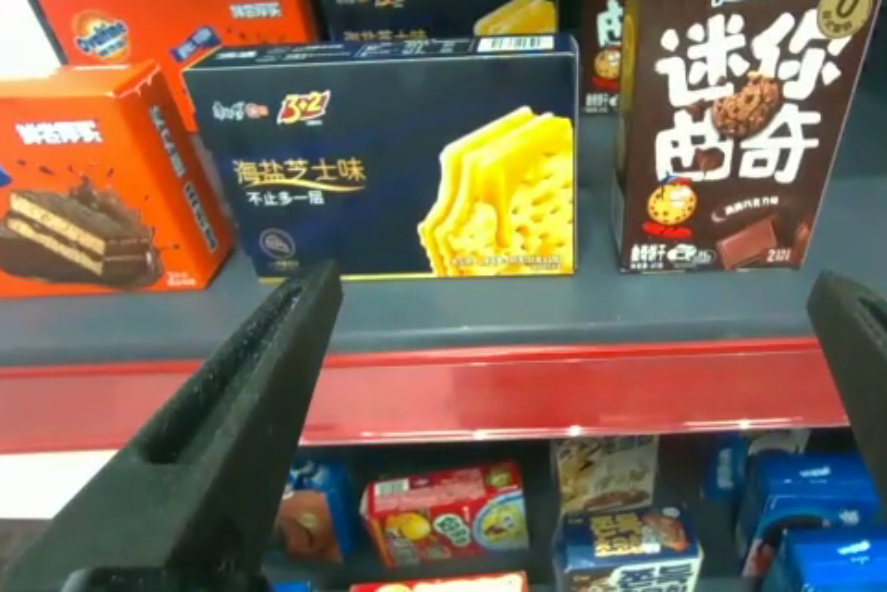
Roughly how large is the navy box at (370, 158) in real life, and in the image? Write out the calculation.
Physical size: about 15.9 cm
Opposite edges: (215, 162), (573, 154)
Apparent size = sqrt((573 - 215)^2 + (162 - 154)^2) = 358 px
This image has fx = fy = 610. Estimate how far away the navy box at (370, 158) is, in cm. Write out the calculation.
Depth = focal length * physical size / apparent size = 610 * 15.9 / 358 = 27.1 cm
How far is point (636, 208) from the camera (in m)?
0.277
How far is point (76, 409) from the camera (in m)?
0.282
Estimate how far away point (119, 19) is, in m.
0.413
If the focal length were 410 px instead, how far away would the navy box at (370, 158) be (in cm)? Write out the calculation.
Depth = focal length * physical size / apparent size = 410 * 15.9 / 358 = 18.2 cm
